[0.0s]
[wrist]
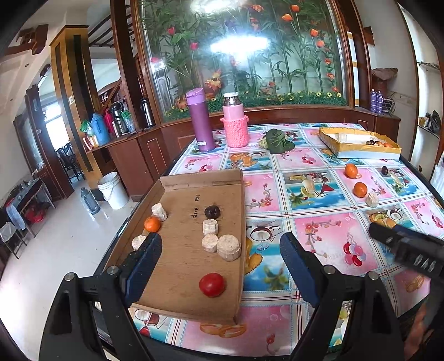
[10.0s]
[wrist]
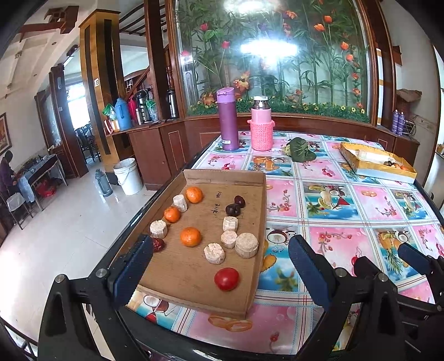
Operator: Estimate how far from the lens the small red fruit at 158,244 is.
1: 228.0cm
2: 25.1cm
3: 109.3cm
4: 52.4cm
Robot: 2: 25.1cm
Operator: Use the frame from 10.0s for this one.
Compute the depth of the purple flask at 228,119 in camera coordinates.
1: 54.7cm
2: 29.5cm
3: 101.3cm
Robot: 1: 54.7cm
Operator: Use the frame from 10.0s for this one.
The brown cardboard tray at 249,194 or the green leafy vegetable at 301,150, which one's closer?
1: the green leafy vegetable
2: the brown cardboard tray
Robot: 2: the brown cardboard tray
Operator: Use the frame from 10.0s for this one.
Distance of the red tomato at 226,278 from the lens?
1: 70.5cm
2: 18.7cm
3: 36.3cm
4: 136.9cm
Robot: 2: 18.7cm
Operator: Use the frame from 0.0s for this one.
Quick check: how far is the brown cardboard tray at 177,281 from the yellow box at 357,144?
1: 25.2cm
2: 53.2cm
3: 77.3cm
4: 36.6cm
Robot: 2: 53.2cm
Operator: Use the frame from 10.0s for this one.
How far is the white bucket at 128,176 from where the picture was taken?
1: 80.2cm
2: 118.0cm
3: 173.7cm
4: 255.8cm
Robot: 3: 173.7cm
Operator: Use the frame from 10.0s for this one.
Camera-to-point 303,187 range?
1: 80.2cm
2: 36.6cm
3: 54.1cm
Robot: 2: 36.6cm
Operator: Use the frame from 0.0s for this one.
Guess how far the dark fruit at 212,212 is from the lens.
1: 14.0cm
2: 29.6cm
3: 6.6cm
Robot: 2: 29.6cm
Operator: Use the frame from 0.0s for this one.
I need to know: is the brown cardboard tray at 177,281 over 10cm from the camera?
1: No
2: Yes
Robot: 2: Yes
